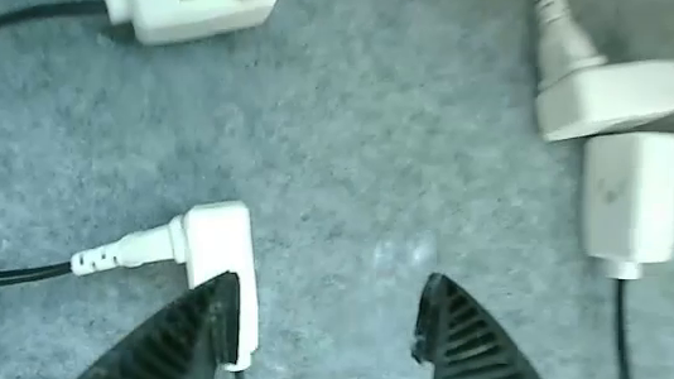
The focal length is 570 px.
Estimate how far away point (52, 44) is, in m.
0.203
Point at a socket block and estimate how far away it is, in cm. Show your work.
Location: (629, 202)
Opposite edges: (630, 133), (630, 278)
Apparent span = 278 - 133 = 145 px
True span ≈ 6.0 cm
Distance from the camera = focal length · true span / apparent span = 570 · 6.0 / 145 = 23.6 cm
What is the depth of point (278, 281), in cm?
21.5
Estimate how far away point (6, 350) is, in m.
0.198
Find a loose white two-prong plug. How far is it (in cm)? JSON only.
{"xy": [218, 252], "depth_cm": 19.0}
